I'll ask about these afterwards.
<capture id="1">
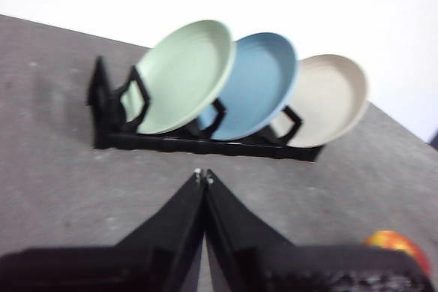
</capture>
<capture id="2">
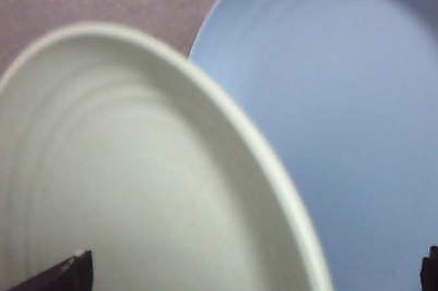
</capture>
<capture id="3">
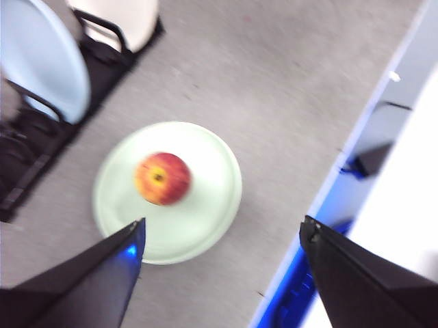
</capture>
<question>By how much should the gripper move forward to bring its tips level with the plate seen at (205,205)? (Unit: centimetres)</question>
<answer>roughly 26.8 cm</answer>
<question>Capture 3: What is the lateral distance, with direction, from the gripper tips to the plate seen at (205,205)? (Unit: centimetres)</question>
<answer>2.5 cm to the left</answer>
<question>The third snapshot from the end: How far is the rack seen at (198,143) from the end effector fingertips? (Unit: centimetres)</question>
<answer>roughly 37.3 cm</answer>
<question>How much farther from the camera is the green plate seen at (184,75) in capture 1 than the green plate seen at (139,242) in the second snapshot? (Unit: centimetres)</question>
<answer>32.8 cm</answer>
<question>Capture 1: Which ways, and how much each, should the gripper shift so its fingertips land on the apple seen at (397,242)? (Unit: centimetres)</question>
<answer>22.0 cm to the right / 20.3 cm down / 19.8 cm forward</answer>
